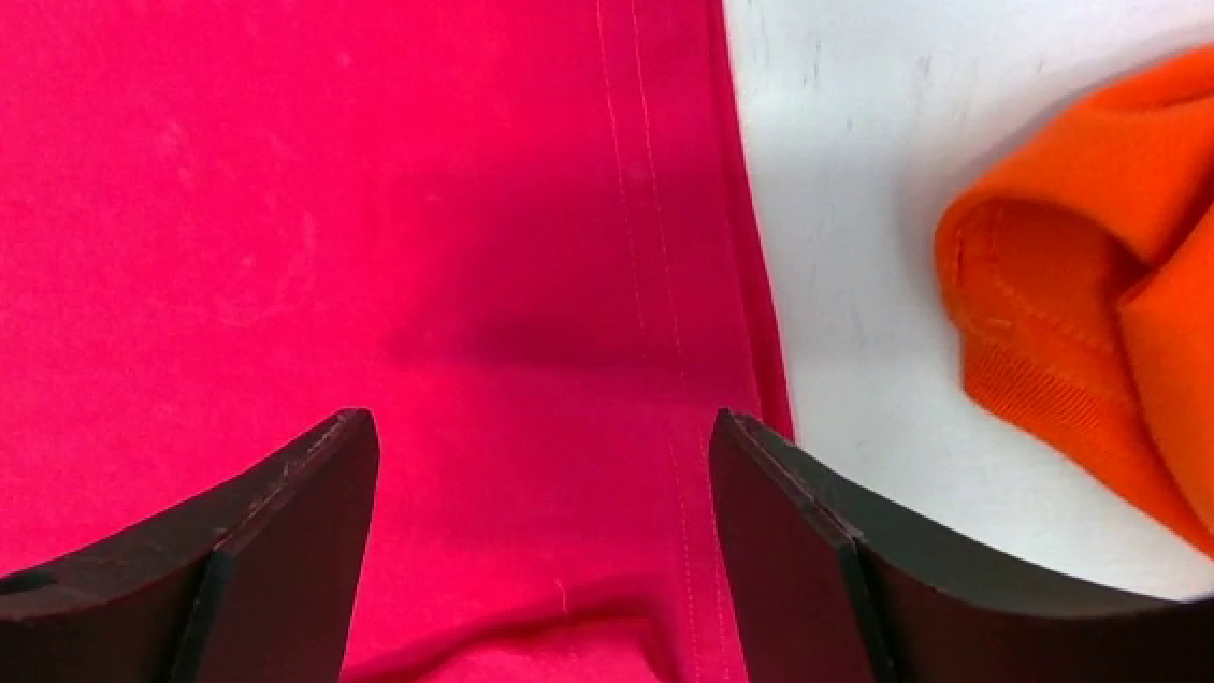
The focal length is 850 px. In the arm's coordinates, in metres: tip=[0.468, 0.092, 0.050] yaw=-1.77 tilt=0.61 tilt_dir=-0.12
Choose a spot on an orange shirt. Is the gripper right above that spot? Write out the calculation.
Orange shirt: pixel (1126, 312)
Spot straight below the gripper: (551, 358)
Error right in the image ≈ 0.103 m
Error up in the image ≈ 0.018 m
Image right, in the arm's axes = (cos(yaw), sin(yaw)) = (cos(-1.77), sin(-1.77)) = (-0.198, -0.980)
Image up, in the arm's axes = (-sin(yaw), cos(yaw)) = (0.980, -0.198)
Move = error right × image right + error up × image up = 0.103 × (-0.198, -0.980) + 0.018 × (0.980, -0.198) = (-0.003, -0.105) m
New position = tip + move = (0.468, 0.092) + (-0.003, -0.105) = (0.465, -0.013) m
Distance to move = √((-0.003)² + (-0.105)²) = 0.105 m
Lined up (within 0.02 m)? 0.105 ≥ 0.02, so no
